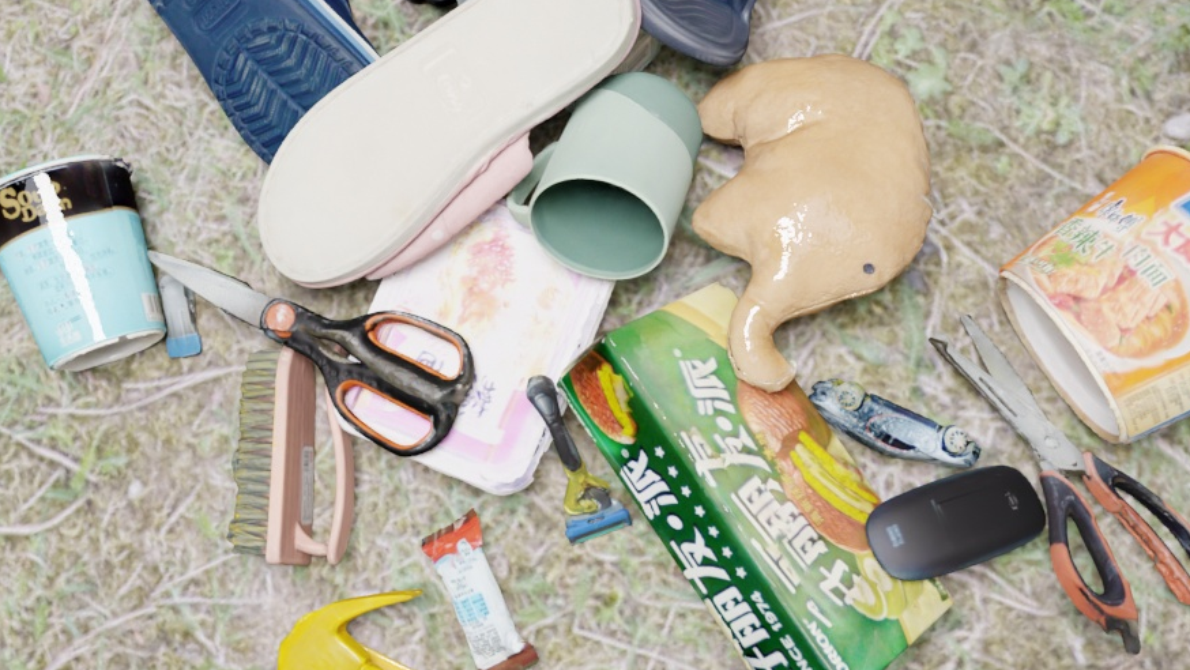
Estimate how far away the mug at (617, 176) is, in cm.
75.2
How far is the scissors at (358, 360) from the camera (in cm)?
77.0
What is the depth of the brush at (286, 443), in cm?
79.9
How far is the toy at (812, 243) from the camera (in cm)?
74.7
